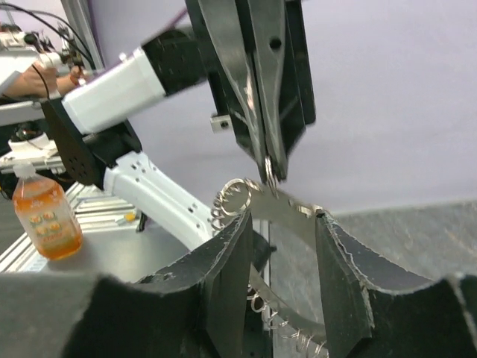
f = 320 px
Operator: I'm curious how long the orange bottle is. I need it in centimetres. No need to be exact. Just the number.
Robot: 20
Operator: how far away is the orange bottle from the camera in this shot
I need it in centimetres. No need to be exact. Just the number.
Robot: 62
